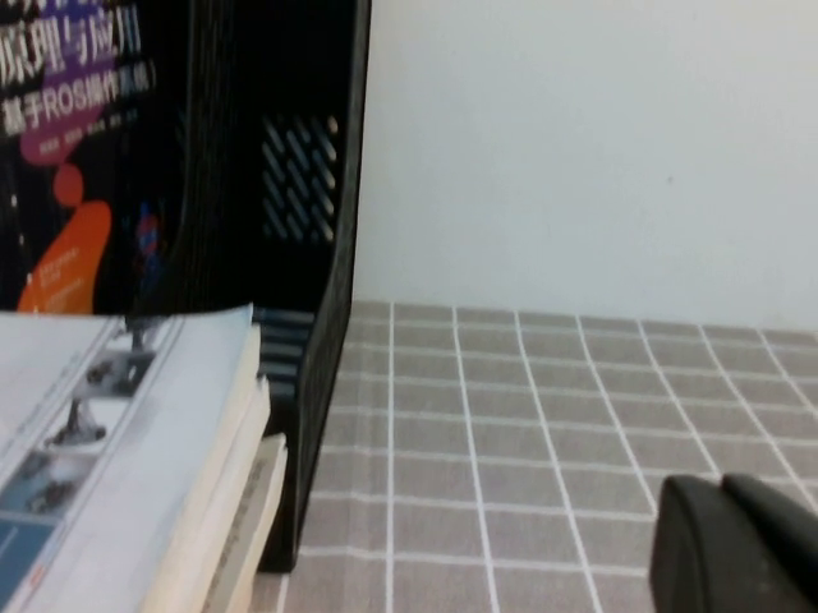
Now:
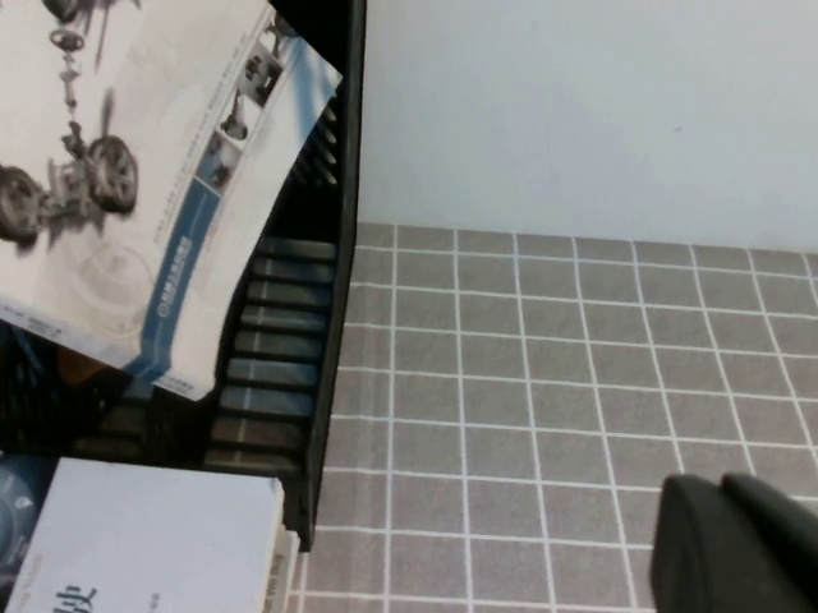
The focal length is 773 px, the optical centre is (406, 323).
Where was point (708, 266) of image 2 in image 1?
[720, 340]
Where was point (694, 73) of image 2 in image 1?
[676, 121]
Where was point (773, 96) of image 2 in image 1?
[755, 145]
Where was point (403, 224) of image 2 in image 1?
[399, 302]
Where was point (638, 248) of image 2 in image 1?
[645, 325]
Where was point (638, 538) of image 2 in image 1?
hidden
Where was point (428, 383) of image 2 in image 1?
[432, 424]
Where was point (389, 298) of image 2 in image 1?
[386, 357]
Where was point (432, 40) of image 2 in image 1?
[425, 89]
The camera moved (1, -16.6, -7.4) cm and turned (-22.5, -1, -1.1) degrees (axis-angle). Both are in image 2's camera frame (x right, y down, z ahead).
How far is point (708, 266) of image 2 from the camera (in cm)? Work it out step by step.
Same point in image 1: (720, 340)
Lens distortion: small
With the camera's turn undone = (720, 340) rotated by (22.5, 1, 1.1) degrees = (762, 28)
Shift in y = 28 − 266 = -238 px
Pixels from centre = 28 − 323 = -295 px
Depth = (focal length × move down − pixels from centre × move ahead) / shift = (773 × (-16.6) − (-295) × (-7.4)) / (-238) = (-12831.8 − 2183) / (-238) = -15014.8 / (-238) = 63.1 cm
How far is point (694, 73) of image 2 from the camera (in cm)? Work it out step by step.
Same point in image 1: (676, 121)
Lens distortion: small
With the camera's turn undone = (676, 121) rotated by (22.5, 1, 1.1) degrees = (759, -258)
Shift in y = -258 − 73 = -331 px
Pixels from centre = -258 − 323 = -581 px
Depth = (focal length × move down − pixels from centre × move ahead) / shift = (773 × (-16.6) − (-581) × (-7.4)) / (-331) = (-12831.8 − 4299.4) / (-331) = -17131.2 / (-331) = 51.8 cm
